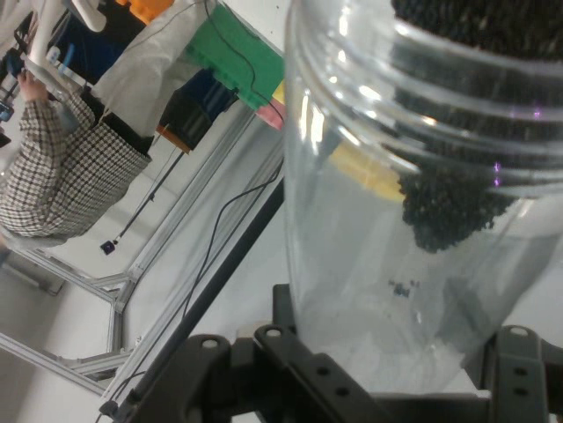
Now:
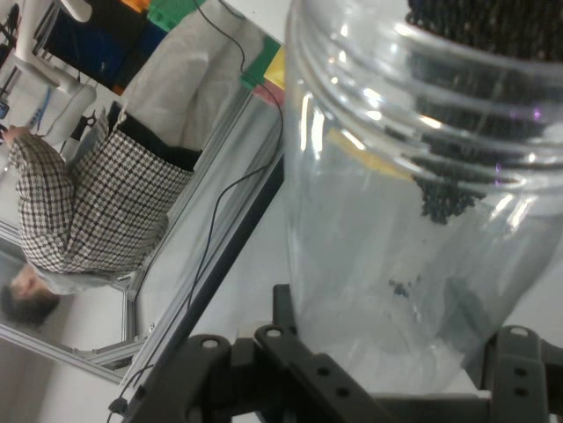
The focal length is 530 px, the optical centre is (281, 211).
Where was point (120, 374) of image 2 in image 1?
[103, 385]
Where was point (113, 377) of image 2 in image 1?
[95, 388]
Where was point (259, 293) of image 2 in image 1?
[250, 311]
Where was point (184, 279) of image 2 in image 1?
[174, 293]
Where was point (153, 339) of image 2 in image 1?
[140, 351]
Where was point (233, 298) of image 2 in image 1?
[223, 314]
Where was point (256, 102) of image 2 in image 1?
[258, 123]
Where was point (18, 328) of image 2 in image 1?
[4, 331]
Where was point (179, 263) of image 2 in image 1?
[170, 276]
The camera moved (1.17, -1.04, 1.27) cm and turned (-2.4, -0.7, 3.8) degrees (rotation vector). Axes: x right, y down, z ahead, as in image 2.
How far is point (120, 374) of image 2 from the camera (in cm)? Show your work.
Match in image 1: (103, 385)
Lens distortion: small
With the camera's turn undone = (103, 385) rotated by (2.4, 0.7, -3.8) degrees = (123, 371)
Disparity in x = 123 − 120 = 3 px, too small to triangulate
Estimated depth ≈ 200.2 cm
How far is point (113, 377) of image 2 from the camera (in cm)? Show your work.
Match in image 1: (95, 388)
Lens distortion: small
With the camera's turn undone = (95, 388) rotated by (2.4, 0.7, -3.8) degrees = (116, 374)
Disparity in x = 116 − 113 = 3 px, too small to triangulate
Estimated depth ≈ 197.9 cm
